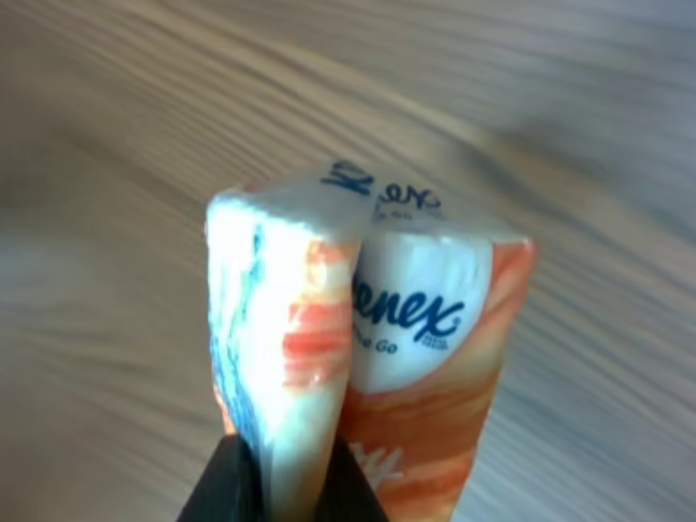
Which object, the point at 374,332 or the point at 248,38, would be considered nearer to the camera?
the point at 374,332

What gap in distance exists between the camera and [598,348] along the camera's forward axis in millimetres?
190

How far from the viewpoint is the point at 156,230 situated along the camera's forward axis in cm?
25.6

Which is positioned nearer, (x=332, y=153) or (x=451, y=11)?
(x=451, y=11)

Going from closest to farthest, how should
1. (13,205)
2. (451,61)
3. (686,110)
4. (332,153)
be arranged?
1. (686,110)
2. (451,61)
3. (332,153)
4. (13,205)

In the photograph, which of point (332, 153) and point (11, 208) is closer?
point (332, 153)

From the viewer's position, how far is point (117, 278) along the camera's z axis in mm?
272

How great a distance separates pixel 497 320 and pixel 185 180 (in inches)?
7.27

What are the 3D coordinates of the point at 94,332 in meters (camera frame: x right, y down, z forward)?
(-0.129, 0.037, 0.286)

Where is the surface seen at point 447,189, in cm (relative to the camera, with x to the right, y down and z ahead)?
(3.3, -2.4, 20.0)

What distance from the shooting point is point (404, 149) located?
0.203m

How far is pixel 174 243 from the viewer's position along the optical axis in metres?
0.253

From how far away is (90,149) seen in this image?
0.867ft

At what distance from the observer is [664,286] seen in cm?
18.0

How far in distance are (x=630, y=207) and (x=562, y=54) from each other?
1.95 inches

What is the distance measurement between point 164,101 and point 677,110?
0.186 m

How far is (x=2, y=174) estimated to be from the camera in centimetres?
29.4

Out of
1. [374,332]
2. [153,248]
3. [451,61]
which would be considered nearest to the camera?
[374,332]

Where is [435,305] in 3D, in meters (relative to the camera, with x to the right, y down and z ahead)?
(0.012, 0.006, 0.085)

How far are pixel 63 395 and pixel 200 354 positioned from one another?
0.343 ft

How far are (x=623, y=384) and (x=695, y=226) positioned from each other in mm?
52

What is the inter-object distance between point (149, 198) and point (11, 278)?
0.117 m

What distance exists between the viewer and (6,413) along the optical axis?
331 mm
